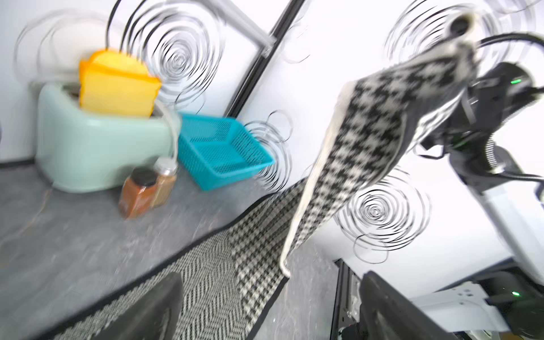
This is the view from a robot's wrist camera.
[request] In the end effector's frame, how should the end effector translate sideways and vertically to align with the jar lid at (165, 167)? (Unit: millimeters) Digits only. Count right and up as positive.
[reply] -219, -83
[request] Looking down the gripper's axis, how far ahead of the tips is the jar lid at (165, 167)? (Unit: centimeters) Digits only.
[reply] 29.6
